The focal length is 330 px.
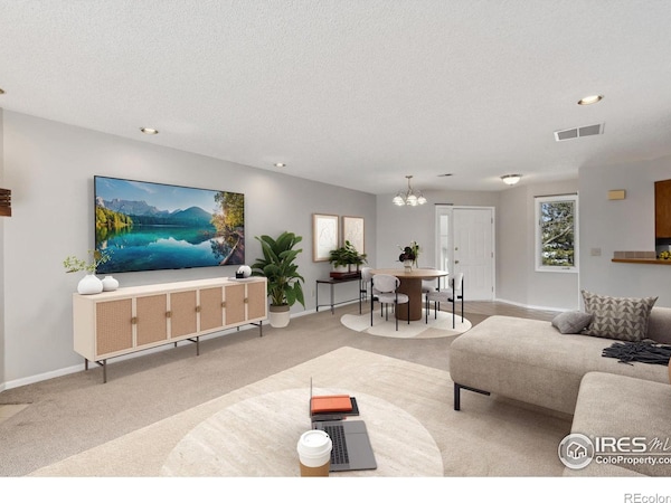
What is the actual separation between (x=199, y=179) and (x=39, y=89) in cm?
186

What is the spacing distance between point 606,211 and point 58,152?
659cm

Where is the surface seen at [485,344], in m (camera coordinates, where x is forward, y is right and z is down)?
(2.35, 1.06, 0.66)

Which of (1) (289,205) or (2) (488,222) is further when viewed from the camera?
(2) (488,222)

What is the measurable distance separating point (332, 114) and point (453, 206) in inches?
186

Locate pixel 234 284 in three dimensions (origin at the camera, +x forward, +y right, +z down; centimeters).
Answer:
(410, -124, 40)

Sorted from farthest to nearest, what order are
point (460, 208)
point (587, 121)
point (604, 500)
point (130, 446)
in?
point (460, 208) > point (587, 121) > point (130, 446) > point (604, 500)

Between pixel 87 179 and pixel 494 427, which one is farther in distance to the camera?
pixel 87 179

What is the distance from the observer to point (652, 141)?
362cm

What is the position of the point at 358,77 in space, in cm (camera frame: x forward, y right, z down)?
(227, 16, -118)

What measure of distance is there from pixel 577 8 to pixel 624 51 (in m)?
0.64

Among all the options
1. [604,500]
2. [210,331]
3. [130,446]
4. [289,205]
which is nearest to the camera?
[604,500]

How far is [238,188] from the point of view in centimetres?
472

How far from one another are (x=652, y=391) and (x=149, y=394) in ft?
11.0

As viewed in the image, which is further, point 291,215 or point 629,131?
point 291,215

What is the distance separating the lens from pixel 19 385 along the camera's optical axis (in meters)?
2.97

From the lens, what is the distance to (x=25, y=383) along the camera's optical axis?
300 centimetres

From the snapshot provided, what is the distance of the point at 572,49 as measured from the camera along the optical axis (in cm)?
191

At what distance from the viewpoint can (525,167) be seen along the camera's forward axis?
15.8ft

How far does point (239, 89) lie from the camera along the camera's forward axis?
2474 millimetres

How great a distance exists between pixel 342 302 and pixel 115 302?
417cm

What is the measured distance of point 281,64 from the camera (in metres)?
2.11

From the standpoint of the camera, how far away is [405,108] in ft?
9.17
